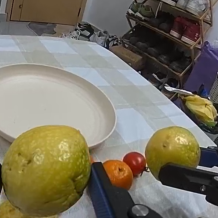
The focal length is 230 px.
Compared to the surface at column 119, row 133, how much farther from the lens is the surface at column 127, row 45? Answer: approximately 1.74 m
Compared to the surface at column 109, row 143, how much farther from the lens is the surface at column 205, row 13? Answer: approximately 1.26 m
Compared to the surface at column 45, row 211, how much farther from the lens is the surface at column 122, row 8? Answer: approximately 2.43 m
Distance of the surface at column 212, row 60 from the lens? Answer: approximately 1.58 m
Tell me the distance between the surface at column 127, row 45 and the surface at column 119, row 133. Answer: approximately 1.86 m
How far are the surface at column 205, row 13 and the surface at column 45, row 211 from each other? Answer: approximately 1.94 m
